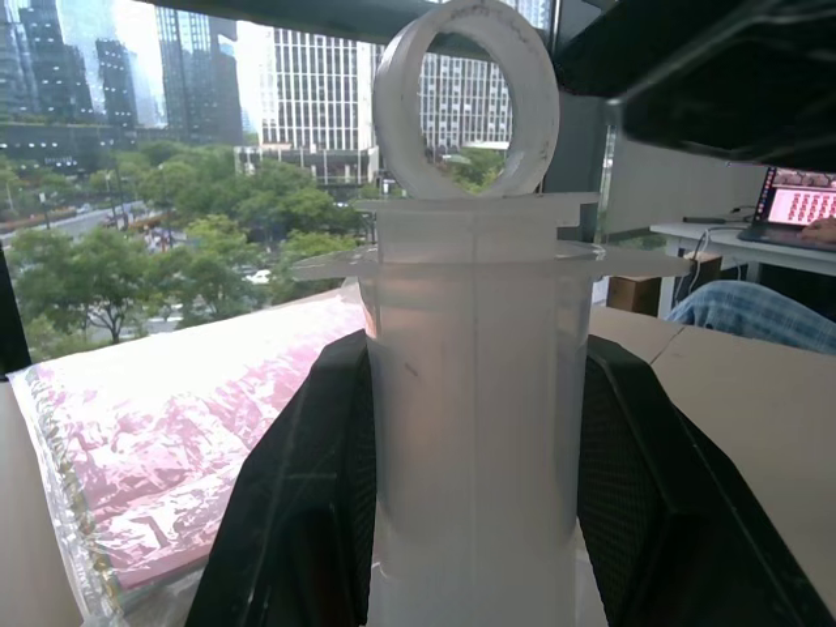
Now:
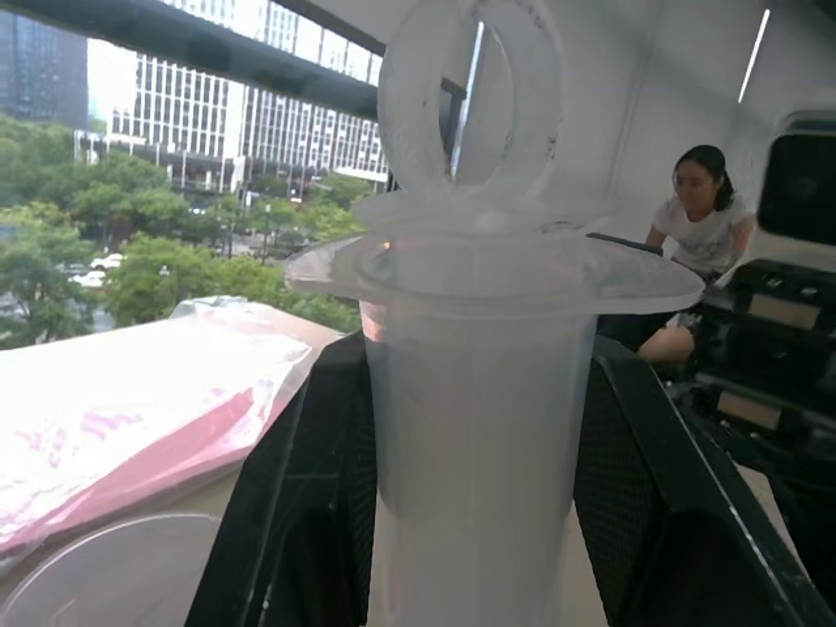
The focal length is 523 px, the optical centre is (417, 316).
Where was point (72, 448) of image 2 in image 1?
hidden
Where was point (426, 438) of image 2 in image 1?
moved
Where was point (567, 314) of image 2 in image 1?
moved
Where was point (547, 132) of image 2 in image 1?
moved
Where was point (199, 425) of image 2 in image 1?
hidden
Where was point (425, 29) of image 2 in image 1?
moved
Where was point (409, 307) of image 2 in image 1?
moved
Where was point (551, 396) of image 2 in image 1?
moved
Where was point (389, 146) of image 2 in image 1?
moved
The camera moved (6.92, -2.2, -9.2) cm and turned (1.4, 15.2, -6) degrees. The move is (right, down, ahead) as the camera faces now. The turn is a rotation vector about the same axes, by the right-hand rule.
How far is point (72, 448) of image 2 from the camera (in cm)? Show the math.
Same point in image 1: hidden, so can't triangulate
Depth ~ 38.8 cm
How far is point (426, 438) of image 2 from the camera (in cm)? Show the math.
Same point in image 1: it moved, so can't triangulate
Depth ~ 7.7 cm
